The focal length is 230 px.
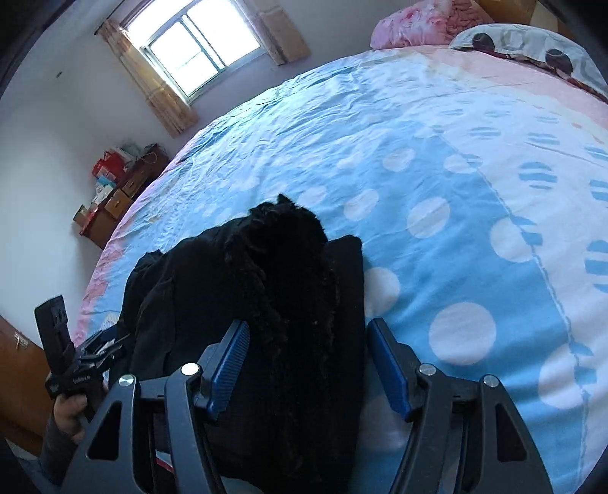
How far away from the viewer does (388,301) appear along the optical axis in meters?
0.12

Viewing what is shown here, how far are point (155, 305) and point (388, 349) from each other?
0.545ft

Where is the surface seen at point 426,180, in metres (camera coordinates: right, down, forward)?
(0.086, -0.058, 0.144)

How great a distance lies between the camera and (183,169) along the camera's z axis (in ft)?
2.07

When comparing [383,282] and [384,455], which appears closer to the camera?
[384,455]

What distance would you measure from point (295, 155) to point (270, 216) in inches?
8.48

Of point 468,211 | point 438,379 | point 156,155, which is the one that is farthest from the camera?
point 156,155

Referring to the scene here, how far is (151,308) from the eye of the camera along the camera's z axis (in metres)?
0.16

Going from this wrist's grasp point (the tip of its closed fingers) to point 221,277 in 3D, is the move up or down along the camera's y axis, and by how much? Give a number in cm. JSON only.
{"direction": "up", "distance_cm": 2.7}

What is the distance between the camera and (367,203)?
168 mm

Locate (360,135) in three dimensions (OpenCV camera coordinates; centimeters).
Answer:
(6.7, -15.5, 25.2)

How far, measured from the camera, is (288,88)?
77.8cm

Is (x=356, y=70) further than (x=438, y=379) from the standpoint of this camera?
Yes

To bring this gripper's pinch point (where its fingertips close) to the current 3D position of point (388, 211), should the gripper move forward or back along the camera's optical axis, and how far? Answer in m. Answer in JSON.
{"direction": "forward", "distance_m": 0.023}

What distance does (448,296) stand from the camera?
9.5 cm

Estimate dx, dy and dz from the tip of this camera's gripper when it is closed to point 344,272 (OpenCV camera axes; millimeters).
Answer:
(20, -30, 0)

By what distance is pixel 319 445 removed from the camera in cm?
8.2

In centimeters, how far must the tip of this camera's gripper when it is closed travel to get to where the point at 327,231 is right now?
7.5

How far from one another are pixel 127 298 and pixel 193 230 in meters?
0.15

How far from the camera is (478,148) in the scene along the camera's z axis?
130mm

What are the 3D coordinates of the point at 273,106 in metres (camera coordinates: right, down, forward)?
(-0.104, -0.490, 0.617)

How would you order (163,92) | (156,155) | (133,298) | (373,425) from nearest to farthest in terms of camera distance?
(373,425)
(133,298)
(163,92)
(156,155)

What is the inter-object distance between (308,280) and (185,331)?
0.318ft

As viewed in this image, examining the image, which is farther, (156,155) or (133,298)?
(156,155)

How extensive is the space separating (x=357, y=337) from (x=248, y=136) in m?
0.54

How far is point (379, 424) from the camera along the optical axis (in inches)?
3.20

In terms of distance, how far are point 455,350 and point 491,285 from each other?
35 millimetres
